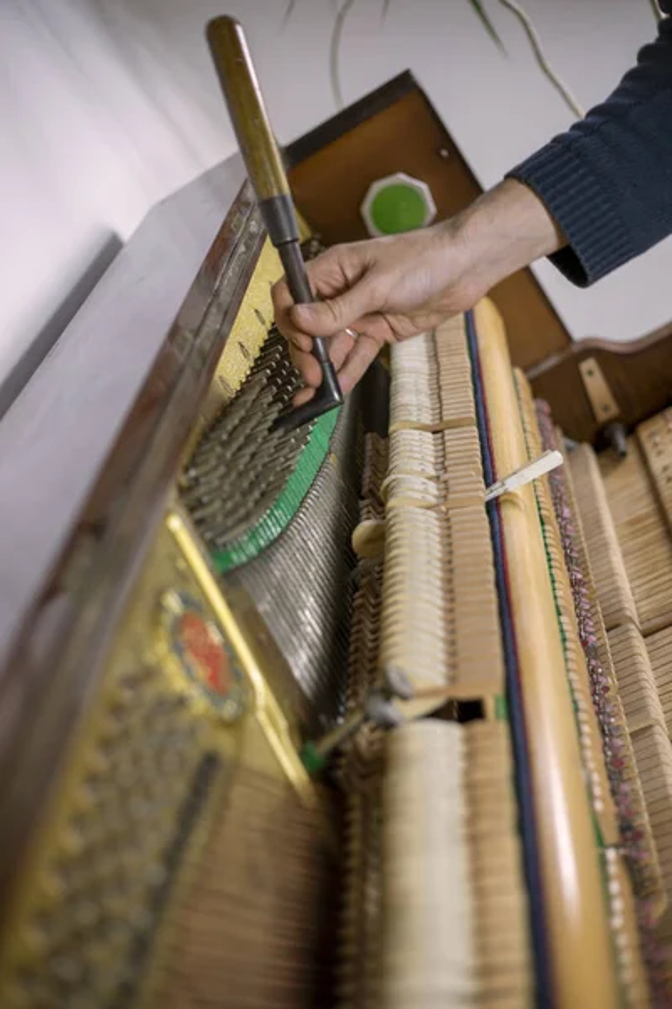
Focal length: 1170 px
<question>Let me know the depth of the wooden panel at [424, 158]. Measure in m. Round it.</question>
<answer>~1.02 meters</answer>
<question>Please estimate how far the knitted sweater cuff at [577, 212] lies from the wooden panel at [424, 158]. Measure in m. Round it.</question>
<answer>~0.22 meters</answer>
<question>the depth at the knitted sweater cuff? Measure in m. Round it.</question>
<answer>~0.85 meters</answer>
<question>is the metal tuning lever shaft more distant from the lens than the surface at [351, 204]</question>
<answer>nope</answer>
